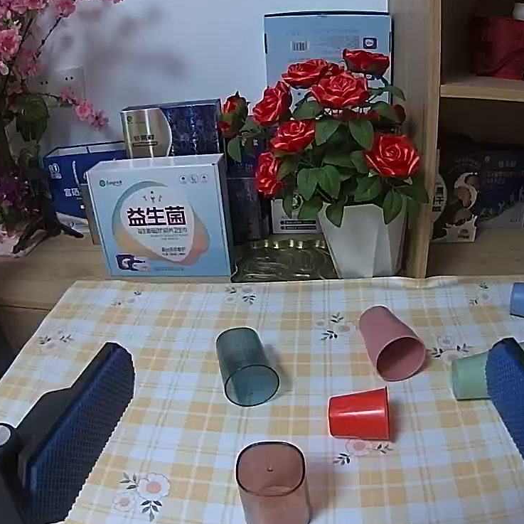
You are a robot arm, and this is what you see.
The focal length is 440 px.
**Is the breadth of the pink cup near (394, 366) smaller than 0.03m?**
Nope.

**What distance is there between the pink cup near (394, 366) and the red cup near (355, 414)? Report lengths in meters. Roughly is fine. Answer in a sentence.**
Going straight from the pink cup near (394, 366) to the red cup near (355, 414) covers 0.15m.

